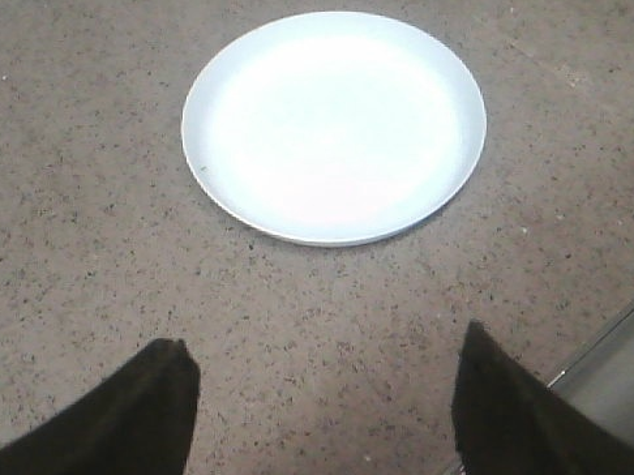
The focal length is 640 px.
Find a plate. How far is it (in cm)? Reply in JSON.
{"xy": [334, 125], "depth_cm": 40.5}
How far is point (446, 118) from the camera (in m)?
0.40
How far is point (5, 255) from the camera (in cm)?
36.9
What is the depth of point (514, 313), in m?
0.34
